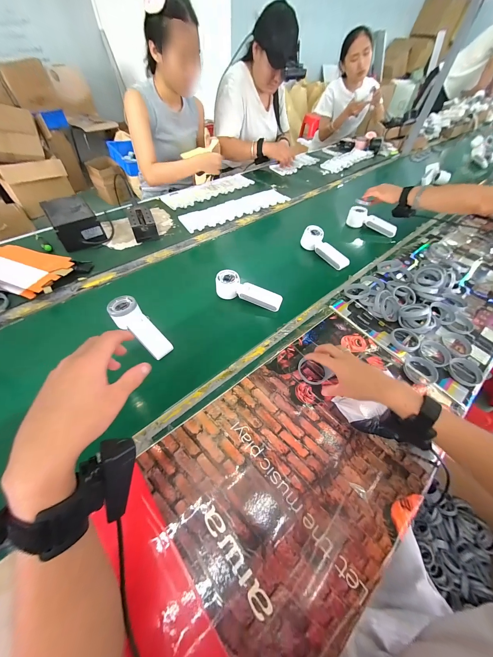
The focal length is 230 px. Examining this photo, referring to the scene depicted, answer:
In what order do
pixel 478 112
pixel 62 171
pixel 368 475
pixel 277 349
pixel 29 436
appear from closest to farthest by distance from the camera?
pixel 29 436, pixel 368 475, pixel 277 349, pixel 478 112, pixel 62 171

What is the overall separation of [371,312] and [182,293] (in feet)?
1.689

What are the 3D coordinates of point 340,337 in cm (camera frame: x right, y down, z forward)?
(20.9, 2.0, 51.9)

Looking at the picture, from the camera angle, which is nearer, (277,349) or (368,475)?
(368,475)

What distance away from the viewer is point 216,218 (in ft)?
2.606

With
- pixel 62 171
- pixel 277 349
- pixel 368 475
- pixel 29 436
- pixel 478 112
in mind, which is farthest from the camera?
pixel 62 171

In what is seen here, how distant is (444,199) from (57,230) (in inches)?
43.91

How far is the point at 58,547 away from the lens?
17.2 cm

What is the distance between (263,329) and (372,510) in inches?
15.35

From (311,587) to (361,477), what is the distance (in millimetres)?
151

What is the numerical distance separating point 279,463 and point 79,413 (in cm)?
29.4

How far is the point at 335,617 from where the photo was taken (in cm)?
27.3

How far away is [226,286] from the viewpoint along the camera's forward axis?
571 mm

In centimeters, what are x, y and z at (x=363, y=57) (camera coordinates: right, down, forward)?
(63.5, -147.3, 127.3)

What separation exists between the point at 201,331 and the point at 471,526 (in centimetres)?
107.2

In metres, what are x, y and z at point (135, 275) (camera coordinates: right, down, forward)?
(-0.293, -0.139, 0.618)

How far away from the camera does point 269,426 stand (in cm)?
40.1

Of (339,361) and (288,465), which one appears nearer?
(288,465)

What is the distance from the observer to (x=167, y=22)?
2.281 feet

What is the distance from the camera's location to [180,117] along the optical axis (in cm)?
95.9

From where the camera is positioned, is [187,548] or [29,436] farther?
[187,548]

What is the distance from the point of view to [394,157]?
1.242 metres

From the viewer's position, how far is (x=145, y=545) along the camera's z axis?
30.2cm
